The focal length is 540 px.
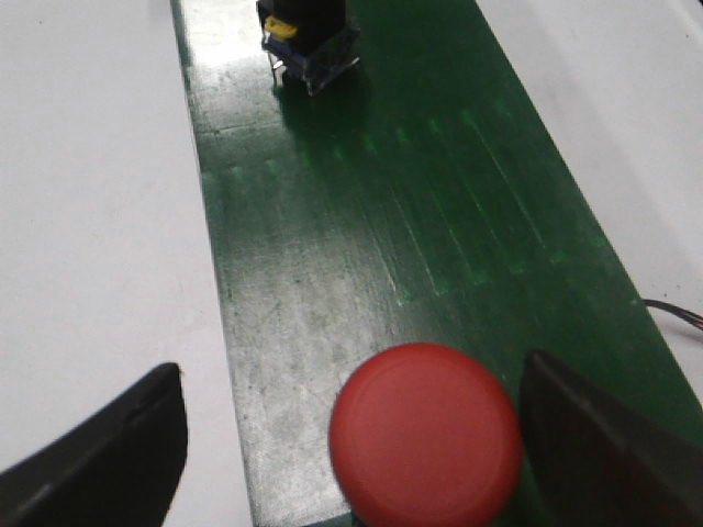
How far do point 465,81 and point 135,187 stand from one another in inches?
7.64

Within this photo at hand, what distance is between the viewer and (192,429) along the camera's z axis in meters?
0.251

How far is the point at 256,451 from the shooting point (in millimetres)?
176

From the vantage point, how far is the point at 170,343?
271mm

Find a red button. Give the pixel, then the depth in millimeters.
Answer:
(426,434), 108 millimeters

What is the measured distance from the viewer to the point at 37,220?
0.309 metres

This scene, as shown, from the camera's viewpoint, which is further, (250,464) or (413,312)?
(413,312)

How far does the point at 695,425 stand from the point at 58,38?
1.385 ft

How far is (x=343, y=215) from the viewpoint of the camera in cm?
21.6

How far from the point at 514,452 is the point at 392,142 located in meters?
0.152

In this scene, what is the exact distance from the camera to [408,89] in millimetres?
245

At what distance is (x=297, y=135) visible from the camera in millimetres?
236

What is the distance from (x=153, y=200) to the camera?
311mm

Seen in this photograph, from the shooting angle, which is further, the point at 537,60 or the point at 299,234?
the point at 537,60

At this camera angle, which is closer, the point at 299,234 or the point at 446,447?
the point at 446,447

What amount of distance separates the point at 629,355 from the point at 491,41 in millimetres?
154

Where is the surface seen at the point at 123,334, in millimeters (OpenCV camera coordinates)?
(-113, 42, 274)

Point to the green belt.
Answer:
(363, 220)

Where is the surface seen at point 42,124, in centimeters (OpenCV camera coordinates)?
(-19.1, -7.9, 34.1)
